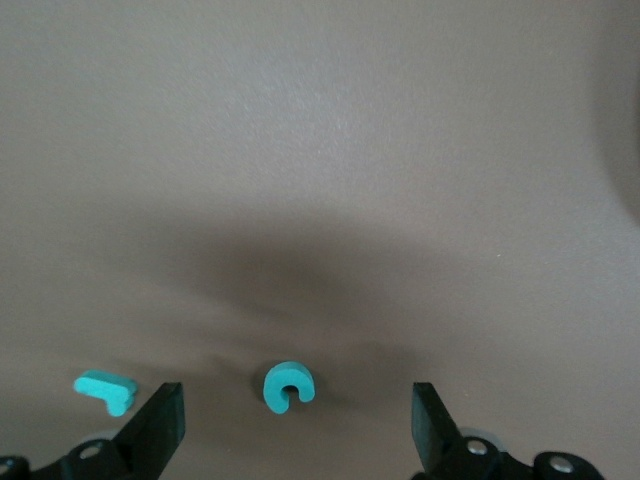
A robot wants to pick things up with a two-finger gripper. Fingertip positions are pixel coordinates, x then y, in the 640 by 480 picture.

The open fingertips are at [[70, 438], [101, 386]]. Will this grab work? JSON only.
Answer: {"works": false, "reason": "finger_hits_object"}

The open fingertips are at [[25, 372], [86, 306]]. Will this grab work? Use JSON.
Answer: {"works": false, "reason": "misses"}

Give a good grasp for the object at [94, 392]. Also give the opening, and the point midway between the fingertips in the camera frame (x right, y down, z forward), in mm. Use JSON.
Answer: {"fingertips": [[90, 408], [136, 365]], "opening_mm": 33, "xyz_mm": [-104, 70, 190]}

